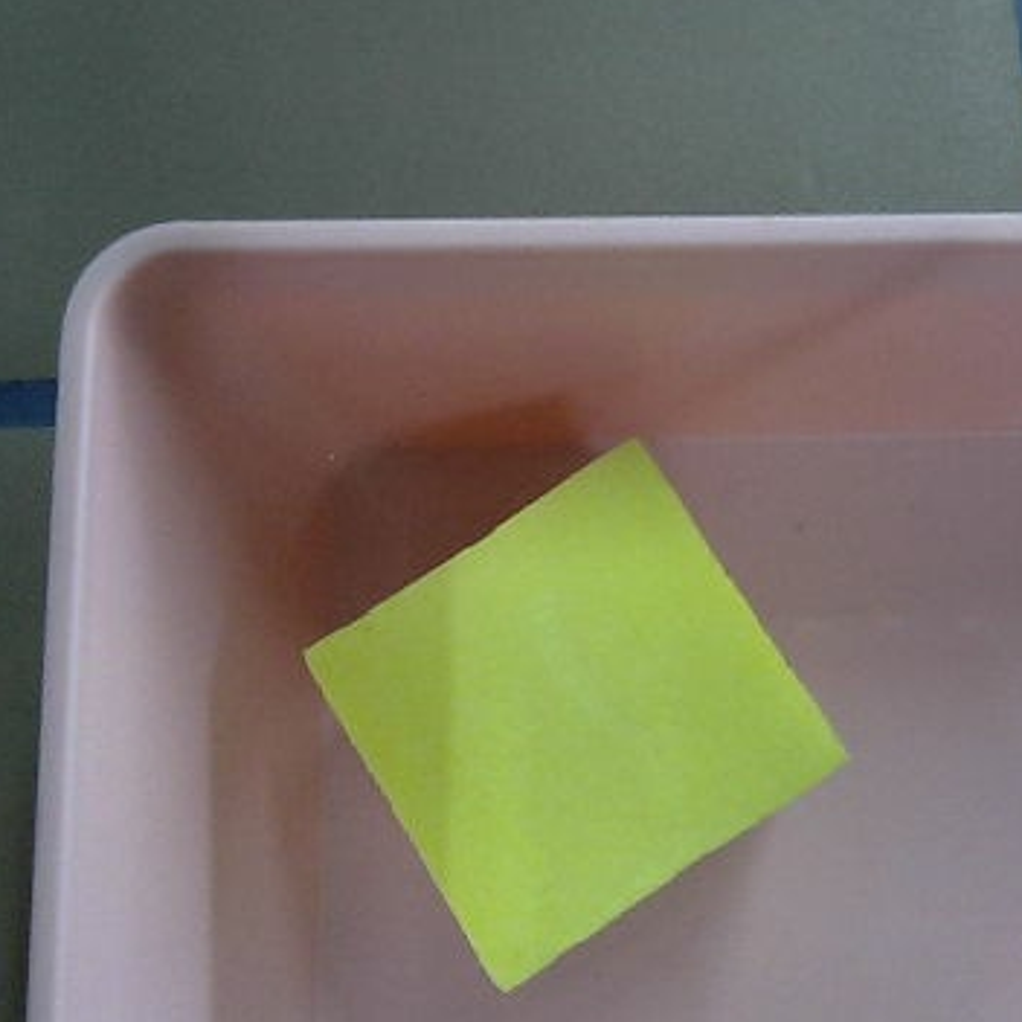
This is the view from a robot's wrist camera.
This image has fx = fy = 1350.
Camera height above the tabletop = 27.6 centimeters.
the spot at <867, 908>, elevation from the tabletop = 0.0 centimeters.
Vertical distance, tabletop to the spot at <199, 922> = 5.8 centimeters.
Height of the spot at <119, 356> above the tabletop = 9.5 centimeters.
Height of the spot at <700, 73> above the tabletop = 0.0 centimeters.
